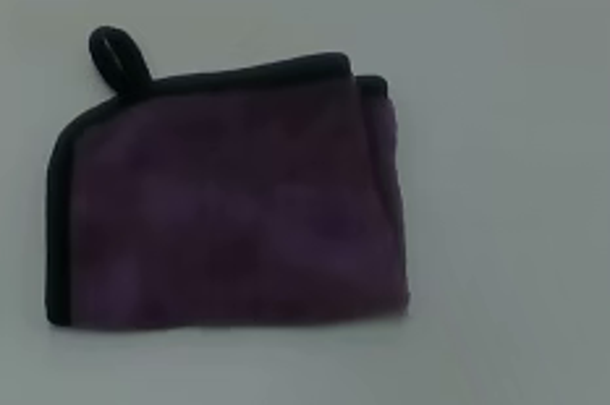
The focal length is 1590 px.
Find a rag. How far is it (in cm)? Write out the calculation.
Location: (226, 194)
Edge pixels: (48, 178), (399, 178)
Size in the image = 399 - 48 = 351 px
Real size ≈ 12.9 cm
Distance from the camera = focal length · real size / size in the image = 1590 · 12.9 / 351 = 58.4 cm
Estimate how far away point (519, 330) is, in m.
0.559
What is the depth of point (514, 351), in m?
0.554
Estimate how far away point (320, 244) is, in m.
0.565
